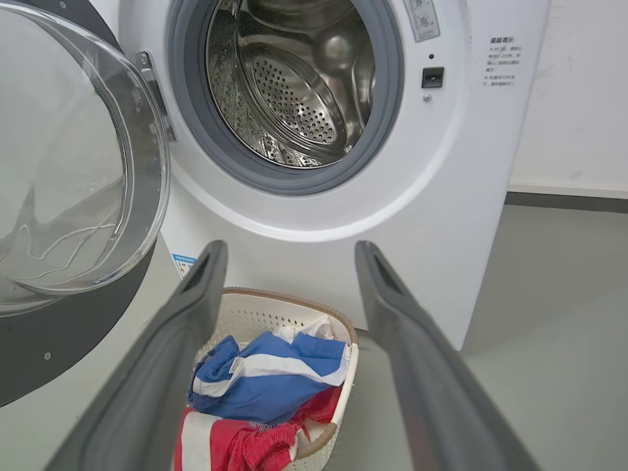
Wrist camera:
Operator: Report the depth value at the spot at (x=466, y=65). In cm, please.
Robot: 35.3 cm
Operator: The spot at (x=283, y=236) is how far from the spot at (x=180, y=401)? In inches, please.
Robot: 19.8 in
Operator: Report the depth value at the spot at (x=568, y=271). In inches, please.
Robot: 30.7 in
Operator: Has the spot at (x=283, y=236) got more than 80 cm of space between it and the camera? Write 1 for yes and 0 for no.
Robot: 0
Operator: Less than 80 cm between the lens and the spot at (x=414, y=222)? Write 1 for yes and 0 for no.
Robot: 1
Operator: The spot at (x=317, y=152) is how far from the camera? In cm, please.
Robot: 84.7 cm
